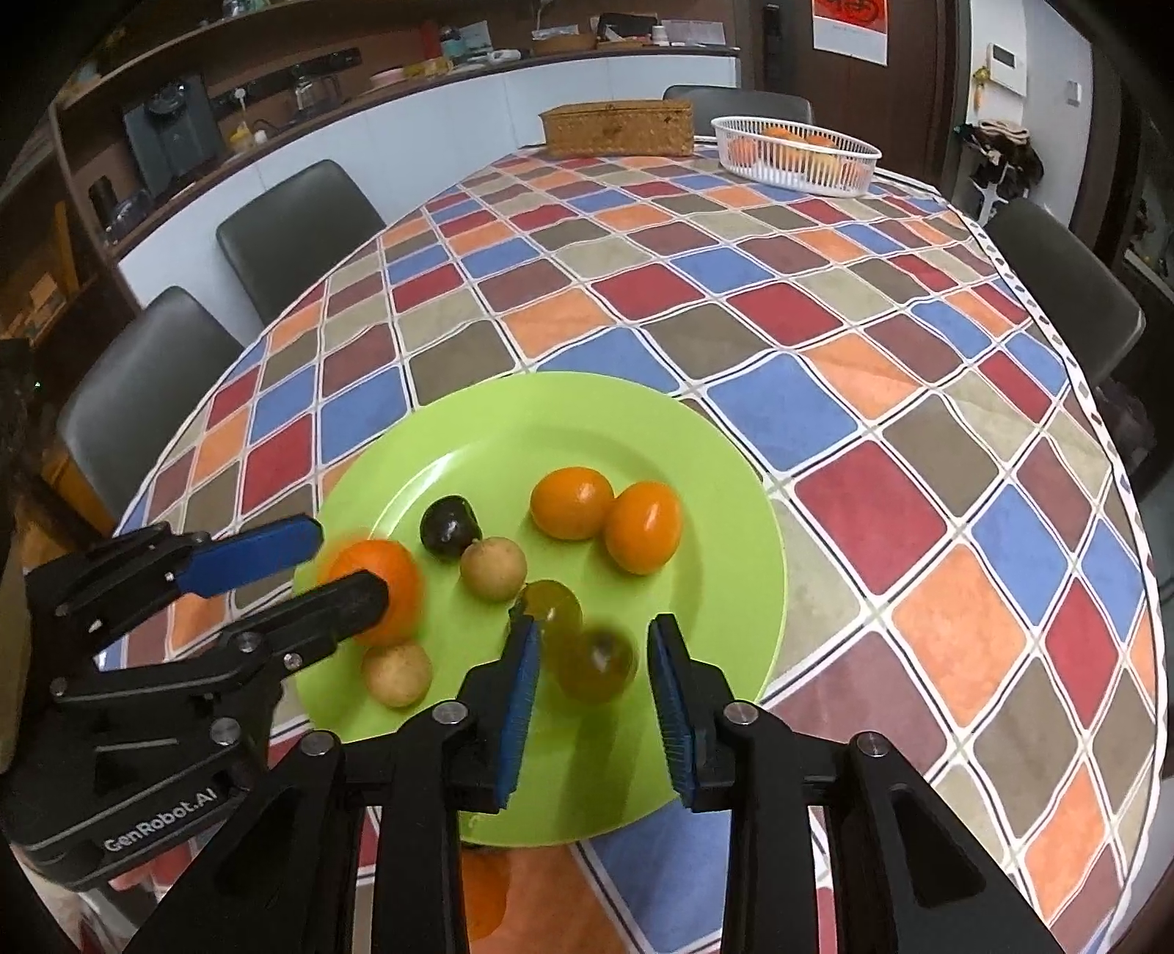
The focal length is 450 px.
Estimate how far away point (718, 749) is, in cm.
7.2
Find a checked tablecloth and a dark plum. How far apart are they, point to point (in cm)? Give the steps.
Checked tablecloth: at (808, 294), depth ≈ 29.5 cm
Dark plum: at (450, 523), depth ≈ 18.4 cm
Gap in the image plane ≈ 28.4 cm
Depth gap = 29.5 − 18.4 = 11.1 cm
Total distance = √(gap in the image plane² + depth gap²) = √(28.4² + 11.1²) = 30.5 cm
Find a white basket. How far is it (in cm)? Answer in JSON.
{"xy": [797, 156], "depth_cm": 43.0}
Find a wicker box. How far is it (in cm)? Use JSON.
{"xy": [617, 129], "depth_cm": 55.0}
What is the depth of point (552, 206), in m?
0.451
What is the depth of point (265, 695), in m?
0.075
